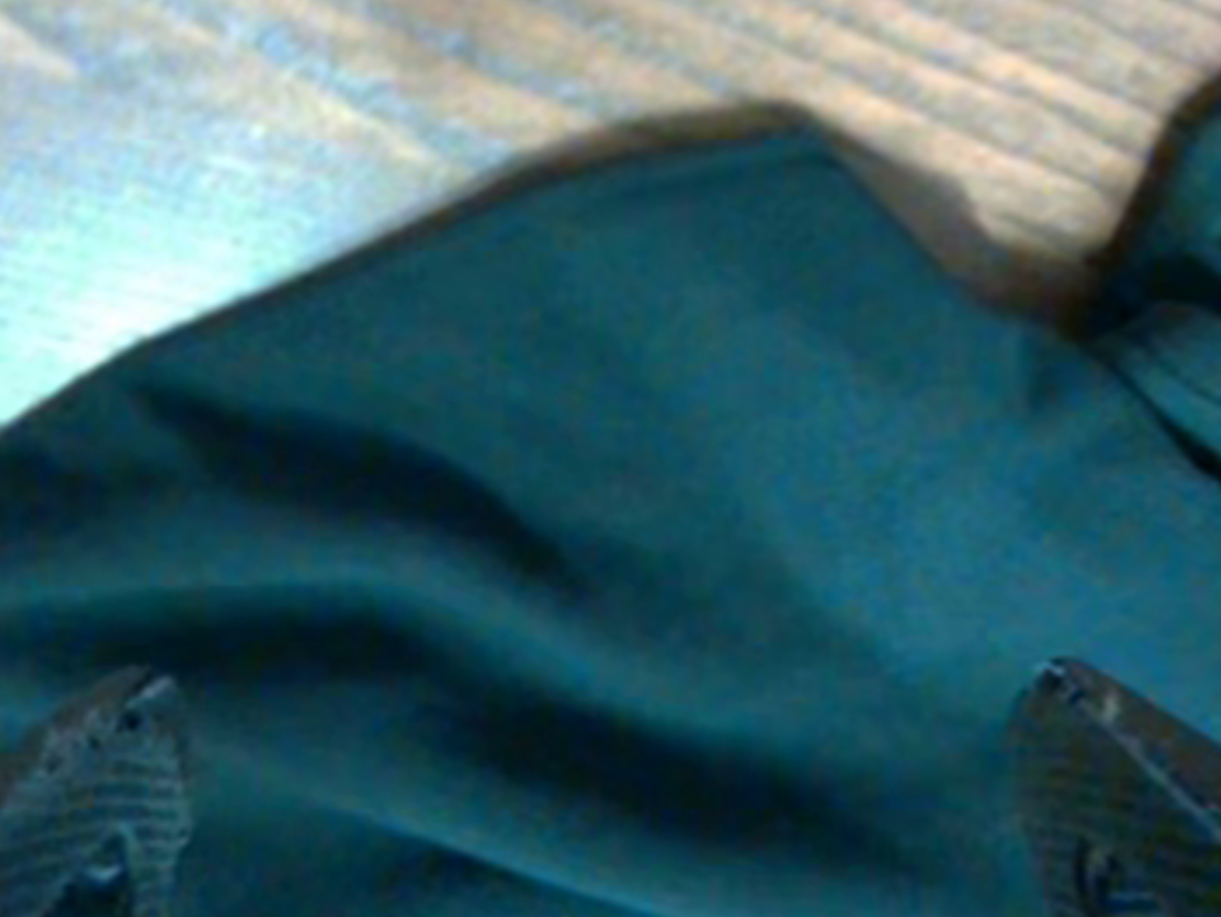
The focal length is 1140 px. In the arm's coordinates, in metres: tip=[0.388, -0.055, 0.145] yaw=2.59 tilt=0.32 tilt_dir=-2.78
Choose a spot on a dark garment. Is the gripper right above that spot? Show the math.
Dark garment: pixel (608, 517)
Spot straight below the gripper: (456, 334)
Error right in the image ≈ 0.034 m
Error up in the image ≈ -0.045 m
Image right, in the arm's axes = (cos(yaw), sin(yaw)) = (cos(2.59), sin(2.59)) = (-0.852, 0.524)
Image up, in the arm's axes = (-sin(yaw), cos(yaw)) = (-0.524, -0.852)
Move = error right · image right + error up · image up = 0.034 · (-0.852, 0.524) + (-0.045) · (-0.524, -0.852) = (-0.005, 0.056) m
New position = tip + move = (0.388, -0.055) + (-0.005, 0.056) = (0.383, 0.001) m
Length of the move = √((-0.005)² + 0.056²) = 0.056 m
Lined up (within 0.02 m)? 0.056 ≥ 0.02, so no
